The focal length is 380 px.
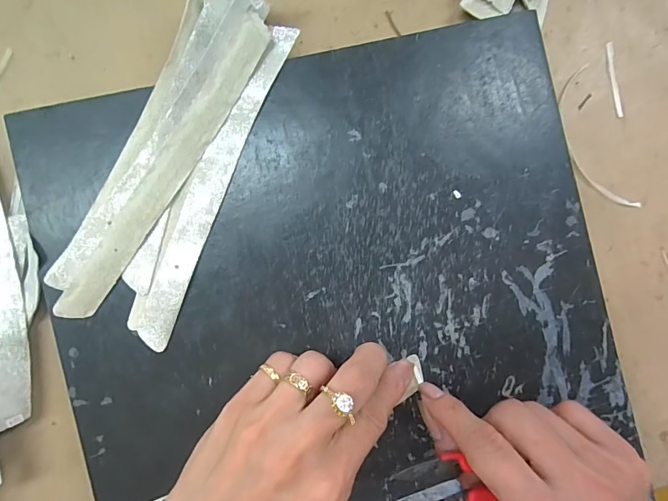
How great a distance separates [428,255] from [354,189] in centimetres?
5.8

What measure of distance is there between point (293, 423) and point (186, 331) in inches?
3.50

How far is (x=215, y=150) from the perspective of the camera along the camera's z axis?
215 millimetres

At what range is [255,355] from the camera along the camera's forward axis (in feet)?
0.715

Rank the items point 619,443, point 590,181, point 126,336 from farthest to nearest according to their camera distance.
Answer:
point 590,181, point 126,336, point 619,443

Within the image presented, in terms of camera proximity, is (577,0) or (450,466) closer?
(450,466)

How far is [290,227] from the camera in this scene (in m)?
0.220

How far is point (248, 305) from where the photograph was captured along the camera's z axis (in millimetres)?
219

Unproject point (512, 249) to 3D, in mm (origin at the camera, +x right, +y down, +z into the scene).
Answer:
(103, -1, 222)

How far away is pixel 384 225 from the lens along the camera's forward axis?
0.221 m

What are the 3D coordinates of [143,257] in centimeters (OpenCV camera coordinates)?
(-10.6, 0.4, 21.4)

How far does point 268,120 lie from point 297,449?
6.64 inches

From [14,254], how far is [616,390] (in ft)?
1.191

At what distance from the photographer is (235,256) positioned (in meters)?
0.219

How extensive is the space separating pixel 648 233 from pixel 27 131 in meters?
0.380

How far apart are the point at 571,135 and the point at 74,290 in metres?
0.309

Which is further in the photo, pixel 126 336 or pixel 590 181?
pixel 590 181

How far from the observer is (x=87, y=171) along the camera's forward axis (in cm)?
21.7

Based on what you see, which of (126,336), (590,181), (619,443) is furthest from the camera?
(590,181)

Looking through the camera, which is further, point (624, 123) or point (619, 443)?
point (624, 123)

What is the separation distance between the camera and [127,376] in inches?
8.51

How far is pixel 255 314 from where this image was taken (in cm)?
21.9

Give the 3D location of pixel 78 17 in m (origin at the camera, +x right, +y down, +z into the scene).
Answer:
(-0.157, -0.144, 0.237)
